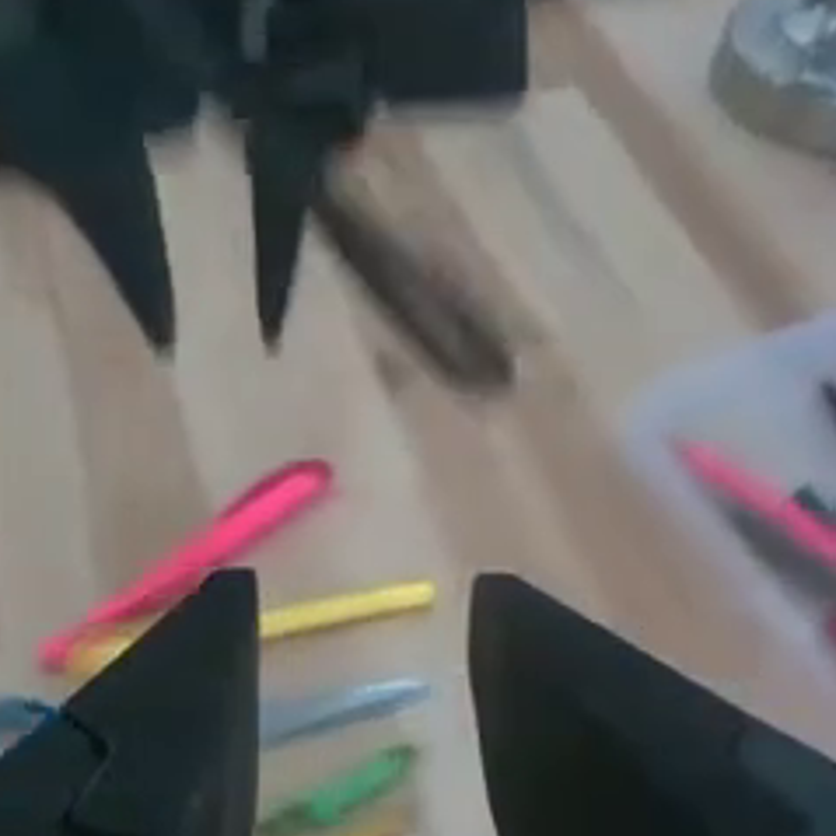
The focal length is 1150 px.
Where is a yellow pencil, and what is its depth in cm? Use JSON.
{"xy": [313, 617], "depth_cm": 42.4}
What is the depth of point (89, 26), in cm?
24.1
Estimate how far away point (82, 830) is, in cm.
6.0
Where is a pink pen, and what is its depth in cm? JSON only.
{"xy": [292, 487], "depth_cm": 45.9}
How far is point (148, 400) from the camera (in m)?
0.504
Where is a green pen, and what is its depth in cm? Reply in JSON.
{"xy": [320, 809], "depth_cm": 37.6}
